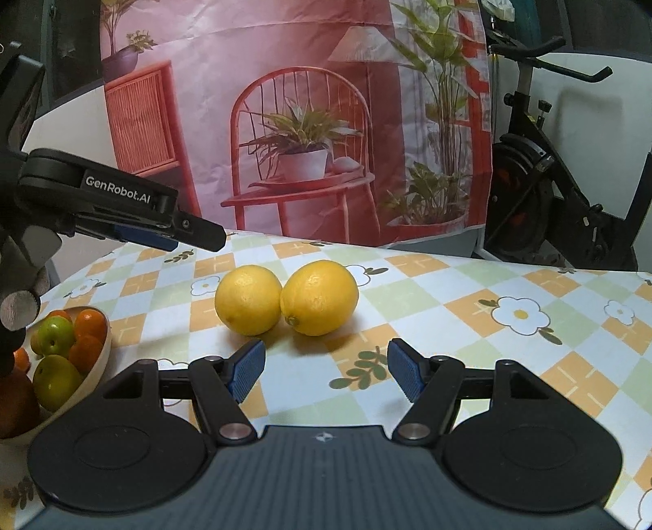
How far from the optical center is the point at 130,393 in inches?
2.81

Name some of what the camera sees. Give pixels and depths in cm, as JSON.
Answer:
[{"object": "printed backdrop", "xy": [306, 122], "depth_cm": 77.7}, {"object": "cream bowl", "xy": [104, 351], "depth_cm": 19.9}]

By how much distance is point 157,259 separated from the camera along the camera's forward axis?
421 mm

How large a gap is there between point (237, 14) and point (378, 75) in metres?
0.452

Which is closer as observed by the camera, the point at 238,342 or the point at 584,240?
the point at 238,342

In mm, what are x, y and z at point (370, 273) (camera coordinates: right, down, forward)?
(49, 5, 319)

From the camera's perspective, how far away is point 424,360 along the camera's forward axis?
0.325 ft

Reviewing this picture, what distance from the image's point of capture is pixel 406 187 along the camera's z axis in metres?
0.955

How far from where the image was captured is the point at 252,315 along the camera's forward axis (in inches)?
8.65

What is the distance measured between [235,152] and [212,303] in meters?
0.594

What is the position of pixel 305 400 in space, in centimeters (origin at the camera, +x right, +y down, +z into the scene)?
(-1.3, 8.5, 18.3)

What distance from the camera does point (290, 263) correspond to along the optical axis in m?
0.357

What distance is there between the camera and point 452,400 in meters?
0.067

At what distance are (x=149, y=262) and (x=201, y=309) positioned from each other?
7.81 inches

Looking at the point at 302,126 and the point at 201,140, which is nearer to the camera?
the point at 201,140

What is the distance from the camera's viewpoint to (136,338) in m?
0.251

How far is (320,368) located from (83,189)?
18.3 cm

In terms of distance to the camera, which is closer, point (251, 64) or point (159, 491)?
point (159, 491)
